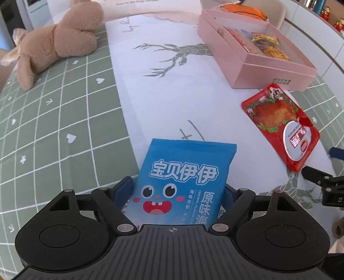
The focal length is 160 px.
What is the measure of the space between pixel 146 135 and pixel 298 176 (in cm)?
21.6

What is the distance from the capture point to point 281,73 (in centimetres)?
20.3

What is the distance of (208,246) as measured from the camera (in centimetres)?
5.0

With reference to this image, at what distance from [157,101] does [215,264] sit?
202 millimetres

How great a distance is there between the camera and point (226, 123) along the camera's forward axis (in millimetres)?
203

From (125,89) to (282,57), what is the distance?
316mm

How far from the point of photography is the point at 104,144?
183mm

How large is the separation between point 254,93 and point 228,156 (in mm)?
166

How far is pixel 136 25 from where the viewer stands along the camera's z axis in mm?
334

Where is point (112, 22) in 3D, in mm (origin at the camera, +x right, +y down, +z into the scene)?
(-162, -328, 330)

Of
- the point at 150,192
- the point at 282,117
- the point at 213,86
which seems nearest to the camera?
the point at 150,192

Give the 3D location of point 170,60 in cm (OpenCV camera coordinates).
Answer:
(-0.3, -14.4, 25.9)

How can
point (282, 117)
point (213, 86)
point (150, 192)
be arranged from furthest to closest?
point (213, 86) → point (282, 117) → point (150, 192)

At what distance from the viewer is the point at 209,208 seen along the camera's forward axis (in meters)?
0.115

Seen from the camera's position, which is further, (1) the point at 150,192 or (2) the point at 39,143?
(2) the point at 39,143

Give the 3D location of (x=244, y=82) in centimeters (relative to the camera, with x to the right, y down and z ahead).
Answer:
(11.4, -9.4, 22.1)

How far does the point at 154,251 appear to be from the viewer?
4.8cm

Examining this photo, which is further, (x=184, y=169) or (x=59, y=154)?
(x=59, y=154)

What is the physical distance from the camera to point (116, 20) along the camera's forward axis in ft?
1.087

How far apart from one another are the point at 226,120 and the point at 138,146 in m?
0.119

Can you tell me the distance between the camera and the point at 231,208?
0.249 feet

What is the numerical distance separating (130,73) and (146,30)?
0.174 m

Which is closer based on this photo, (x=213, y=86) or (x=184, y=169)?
(x=184, y=169)
